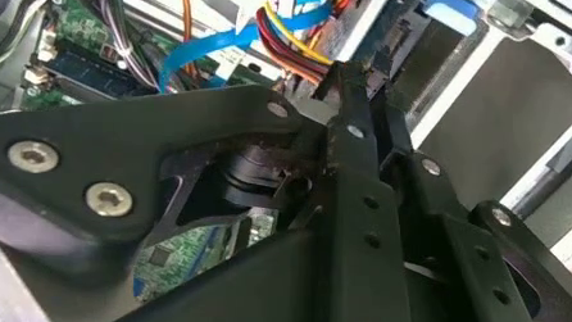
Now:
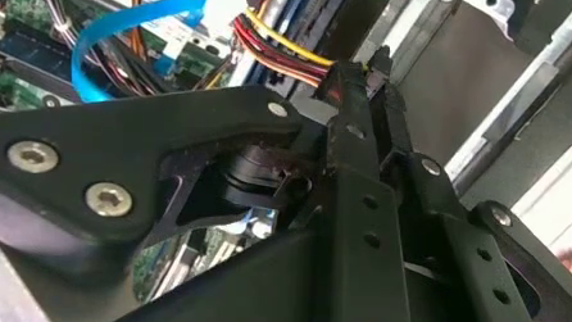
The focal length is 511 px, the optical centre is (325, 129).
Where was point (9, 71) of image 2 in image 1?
[58, 88]
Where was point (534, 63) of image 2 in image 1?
out of view
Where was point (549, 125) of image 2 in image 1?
out of view
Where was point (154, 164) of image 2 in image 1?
on the gripper
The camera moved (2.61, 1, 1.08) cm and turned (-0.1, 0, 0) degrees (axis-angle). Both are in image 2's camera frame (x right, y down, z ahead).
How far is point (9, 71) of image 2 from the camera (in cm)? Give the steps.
Match in image 1: (58, 88)
Lens distortion: small
Without the rotation = (58, 88) rotated by (0.1, 0, 0) degrees = (58, 87)
Parallax in x = 58 - 9 = 49 px
Pixels from centre = 58 - 325 = -267 px
Depth = (focal length * move right - pixels from centre * move ahead) / parallax = (511 * 2.61 - (-267) * 1.08) / 49 = (1333.71 - (-288.36)) / 49 = 1622.07 / 49 = 33.1 cm
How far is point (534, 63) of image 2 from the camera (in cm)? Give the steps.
Match in image 1: out of view, so can't triangulate
Depth by eye: about 15.5 cm
